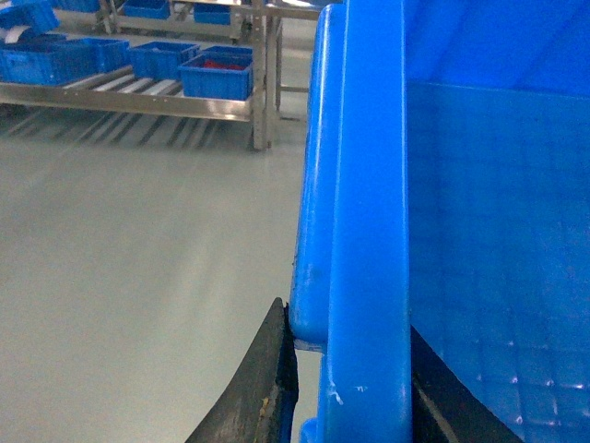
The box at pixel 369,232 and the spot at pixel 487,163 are 23 cm apart.
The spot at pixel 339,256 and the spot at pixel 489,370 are 20 cm apart.
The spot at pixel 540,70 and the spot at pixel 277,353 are 27 cm apart.
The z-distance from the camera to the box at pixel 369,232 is 7 cm.
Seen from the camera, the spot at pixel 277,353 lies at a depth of 8 cm.
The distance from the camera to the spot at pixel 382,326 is 7 cm.
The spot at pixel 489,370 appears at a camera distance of 22 cm.
